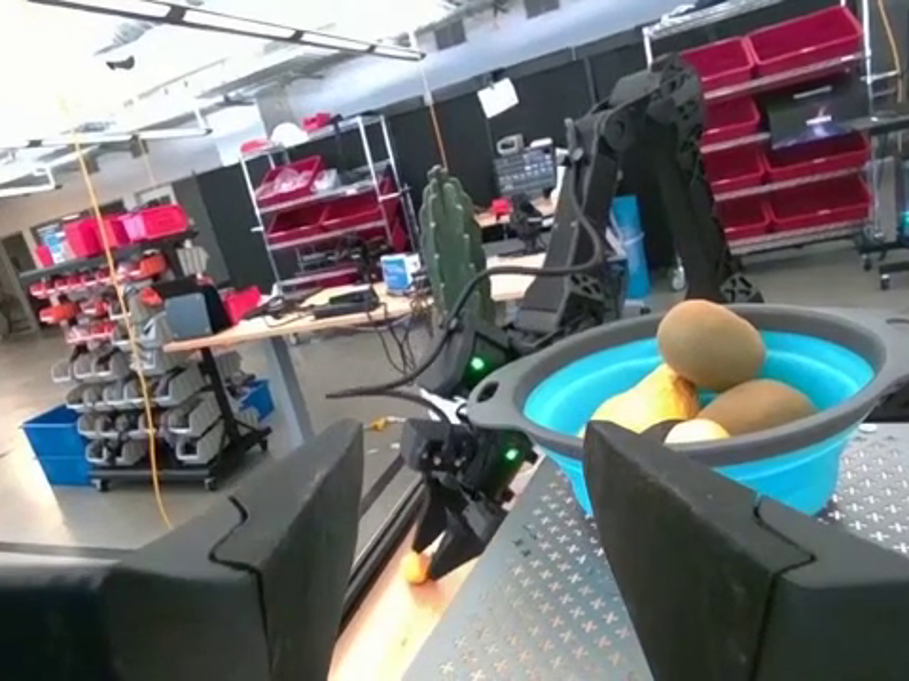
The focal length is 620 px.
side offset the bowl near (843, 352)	221 mm to the right
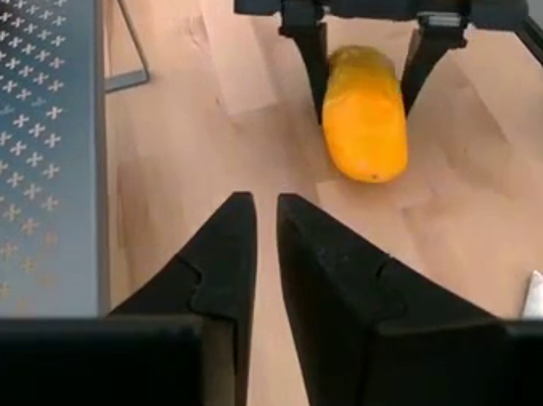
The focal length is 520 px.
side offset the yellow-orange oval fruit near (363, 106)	82 mm to the right
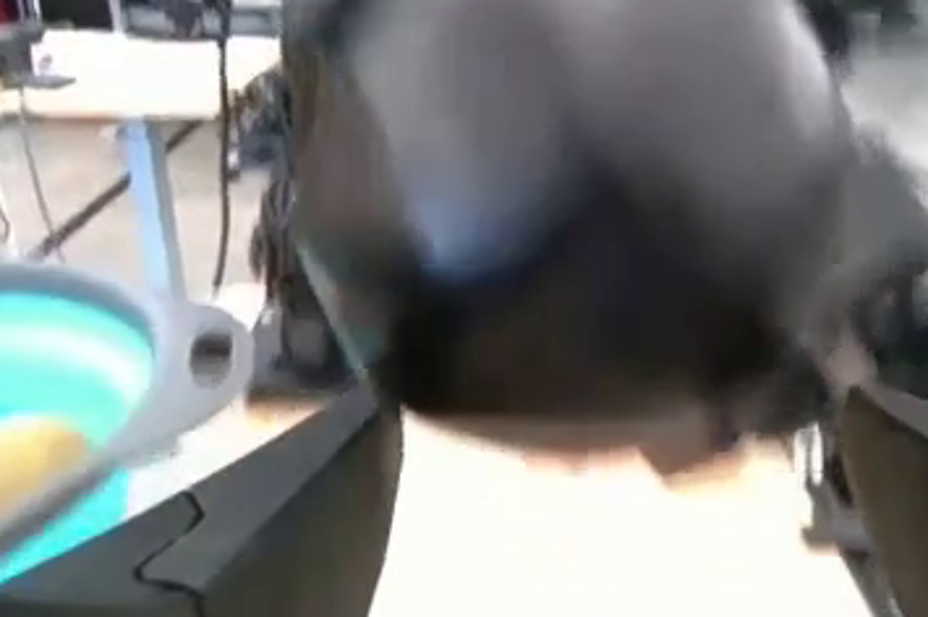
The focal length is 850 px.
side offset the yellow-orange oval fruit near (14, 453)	182 mm to the left
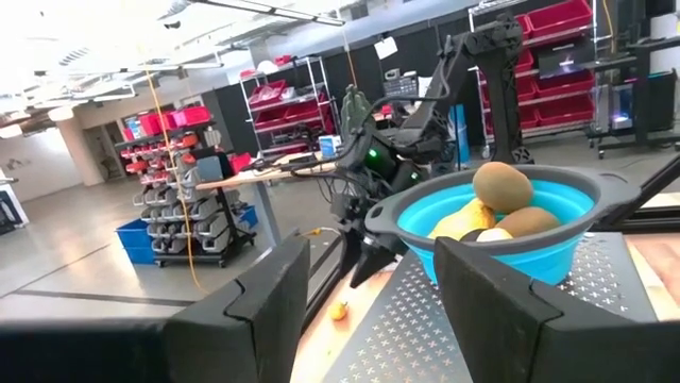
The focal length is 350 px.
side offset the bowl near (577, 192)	216 mm to the right
